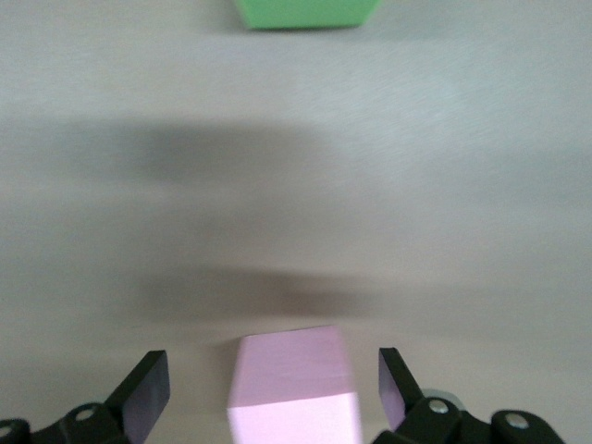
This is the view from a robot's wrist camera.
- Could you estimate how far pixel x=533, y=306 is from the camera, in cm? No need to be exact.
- 22 cm
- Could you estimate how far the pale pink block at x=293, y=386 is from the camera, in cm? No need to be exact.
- 16 cm
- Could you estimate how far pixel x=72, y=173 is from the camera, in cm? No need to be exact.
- 20 cm
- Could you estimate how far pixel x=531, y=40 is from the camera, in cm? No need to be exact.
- 18 cm
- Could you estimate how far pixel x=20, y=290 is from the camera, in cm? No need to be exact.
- 22 cm
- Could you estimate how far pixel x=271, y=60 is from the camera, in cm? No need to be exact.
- 18 cm
